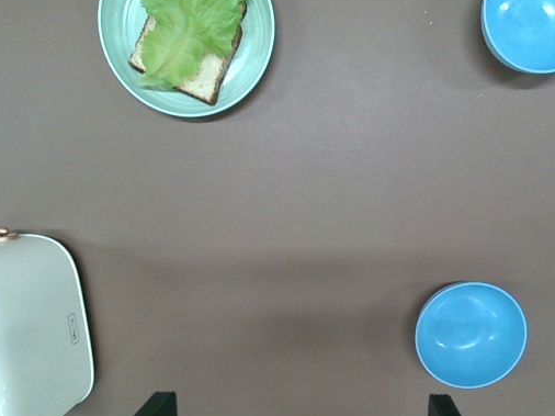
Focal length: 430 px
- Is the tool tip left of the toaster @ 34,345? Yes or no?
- no
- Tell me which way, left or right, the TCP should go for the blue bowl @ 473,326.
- right
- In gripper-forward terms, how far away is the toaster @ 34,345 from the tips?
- 11.0 inches
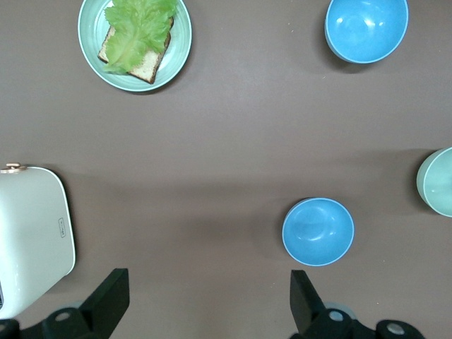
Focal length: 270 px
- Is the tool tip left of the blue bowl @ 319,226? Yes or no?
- yes
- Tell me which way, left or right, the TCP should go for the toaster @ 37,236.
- left
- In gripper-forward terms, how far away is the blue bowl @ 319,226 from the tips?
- 15.0 inches
